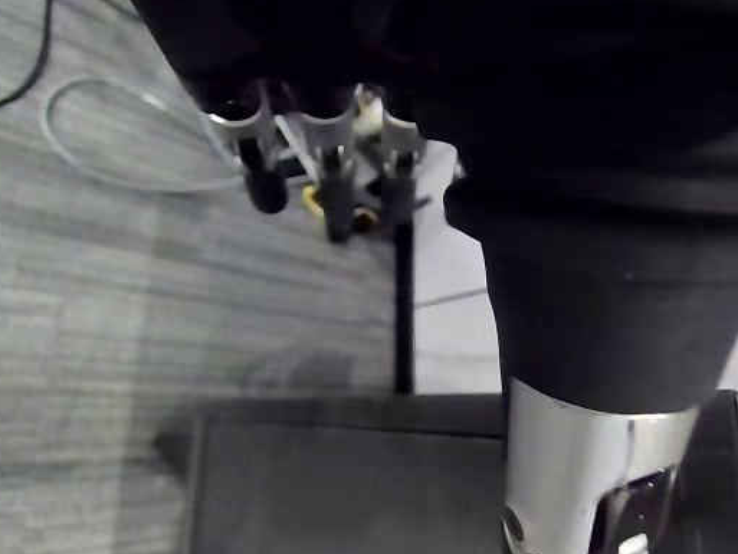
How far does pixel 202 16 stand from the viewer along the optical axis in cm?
7.4

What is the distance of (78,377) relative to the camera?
508 millimetres

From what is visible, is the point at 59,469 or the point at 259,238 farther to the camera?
the point at 259,238

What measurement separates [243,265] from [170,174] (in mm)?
163

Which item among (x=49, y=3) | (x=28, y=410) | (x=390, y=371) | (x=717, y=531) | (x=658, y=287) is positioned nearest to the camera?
(x=658, y=287)

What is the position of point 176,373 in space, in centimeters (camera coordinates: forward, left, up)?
(57.9, 26.1, -13.1)

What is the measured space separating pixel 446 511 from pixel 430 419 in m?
0.032

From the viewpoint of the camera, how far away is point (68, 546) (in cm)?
46.2

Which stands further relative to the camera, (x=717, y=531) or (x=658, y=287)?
(x=717, y=531)

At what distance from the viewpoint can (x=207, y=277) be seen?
0.636 meters

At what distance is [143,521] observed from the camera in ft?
1.685

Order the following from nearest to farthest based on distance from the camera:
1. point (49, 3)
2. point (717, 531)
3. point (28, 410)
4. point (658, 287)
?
point (658, 287) < point (717, 531) < point (28, 410) < point (49, 3)

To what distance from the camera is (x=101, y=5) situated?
0.635 metres

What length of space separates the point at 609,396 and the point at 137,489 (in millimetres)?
614

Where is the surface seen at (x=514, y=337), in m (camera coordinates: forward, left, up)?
(0.061, -0.021, -0.009)

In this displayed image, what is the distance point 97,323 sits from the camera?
535 millimetres

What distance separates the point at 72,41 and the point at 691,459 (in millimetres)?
778

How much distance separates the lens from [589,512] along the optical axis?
6.3cm

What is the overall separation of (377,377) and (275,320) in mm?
225

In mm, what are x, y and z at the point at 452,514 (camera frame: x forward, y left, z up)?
(143, -29, -82)

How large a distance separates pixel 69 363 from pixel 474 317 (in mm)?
580

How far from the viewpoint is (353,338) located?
772 mm

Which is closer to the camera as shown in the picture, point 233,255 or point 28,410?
point 28,410
